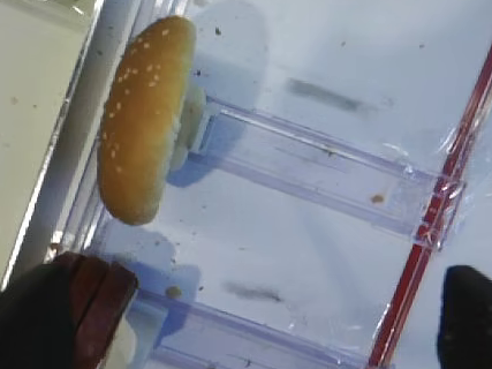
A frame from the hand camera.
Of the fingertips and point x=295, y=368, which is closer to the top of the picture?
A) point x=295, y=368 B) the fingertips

B

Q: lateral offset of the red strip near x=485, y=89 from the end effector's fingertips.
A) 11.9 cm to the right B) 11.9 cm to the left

A

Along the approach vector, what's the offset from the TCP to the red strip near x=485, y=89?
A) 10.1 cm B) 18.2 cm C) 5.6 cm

B

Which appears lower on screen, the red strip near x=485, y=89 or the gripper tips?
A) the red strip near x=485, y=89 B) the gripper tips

B

